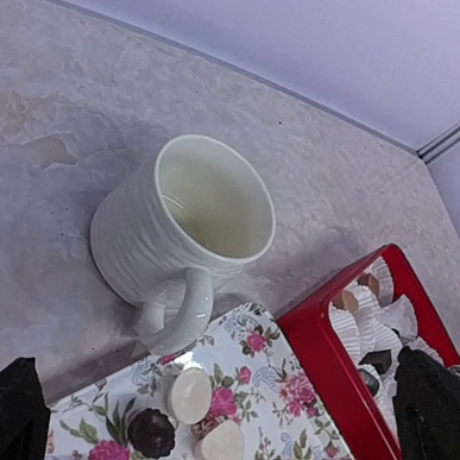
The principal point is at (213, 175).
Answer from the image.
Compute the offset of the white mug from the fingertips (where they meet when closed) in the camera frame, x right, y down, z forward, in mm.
-18, -20, 214

